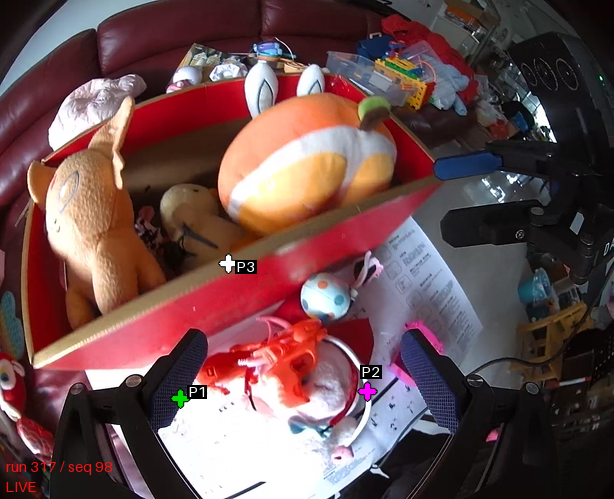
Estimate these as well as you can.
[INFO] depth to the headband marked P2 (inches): 11.4
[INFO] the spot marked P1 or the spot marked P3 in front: spot marked P1
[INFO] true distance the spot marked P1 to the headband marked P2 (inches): 11.1
